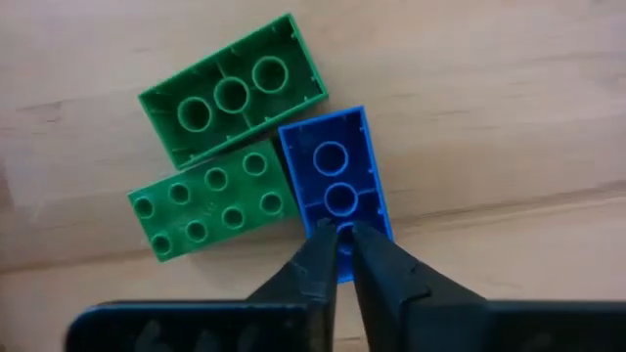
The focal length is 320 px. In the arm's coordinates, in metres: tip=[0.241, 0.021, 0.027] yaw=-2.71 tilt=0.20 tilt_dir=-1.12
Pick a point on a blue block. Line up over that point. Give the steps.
Blue block: at (344, 220)
Going straight down, the gripper lands at: (339, 212)
Gap right in the picture ≈ 0.001 m
Gap up in the picture ≈ 0.004 m
Picture right, in the arm's axes = (cos(yaw), sin(yaw)) = (cos(-2.71), sin(-2.71)) = (-0.908, -0.418)
Picture up, in the arm's axes = (-sin(yaw), cos(yaw)) = (0.418, -0.908)
Move = gap right · picture right + gap up · picture up = 0.001 · (-0.908, -0.418) + 0.004 · (0.418, -0.908) = (0.001, -0.004) m
Goal = tip + move = (0.241, 0.021) + (0.001, -0.004) = (0.242, 0.017) m
Distance to move = √(0.001² + (-0.004)²) = 0.004 m
Already lined up (within 0.02 m)? 0.004 < 0.02, so yes
